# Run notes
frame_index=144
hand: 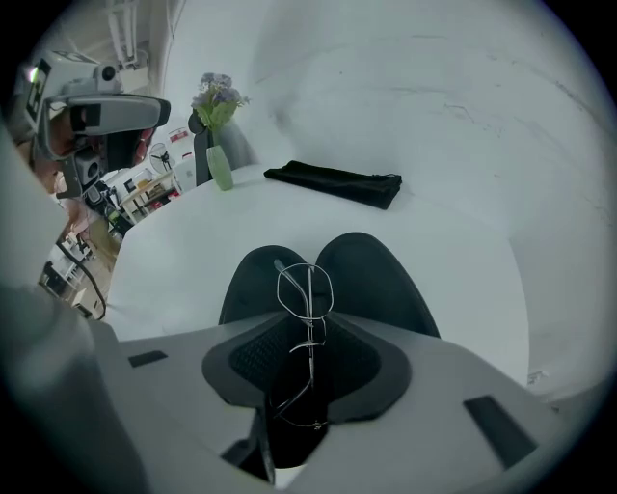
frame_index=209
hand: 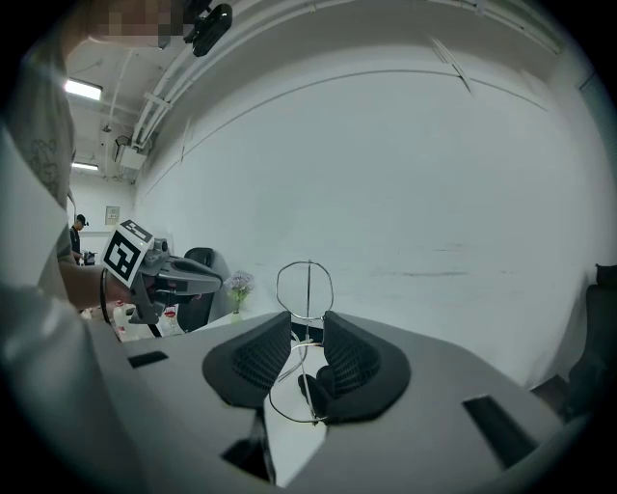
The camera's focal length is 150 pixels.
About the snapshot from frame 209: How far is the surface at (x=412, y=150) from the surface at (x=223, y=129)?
124 cm
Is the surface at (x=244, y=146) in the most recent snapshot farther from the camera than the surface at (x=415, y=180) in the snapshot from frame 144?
yep
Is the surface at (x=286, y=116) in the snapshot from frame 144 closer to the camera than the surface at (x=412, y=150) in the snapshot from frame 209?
yep
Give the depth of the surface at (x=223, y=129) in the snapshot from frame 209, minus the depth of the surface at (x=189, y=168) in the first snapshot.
-17 cm
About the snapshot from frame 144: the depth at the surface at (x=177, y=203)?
38 cm
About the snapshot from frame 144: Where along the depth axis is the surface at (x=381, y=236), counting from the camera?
20 cm
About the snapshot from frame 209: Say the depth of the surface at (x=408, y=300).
49 cm
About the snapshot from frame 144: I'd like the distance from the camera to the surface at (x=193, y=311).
13 cm
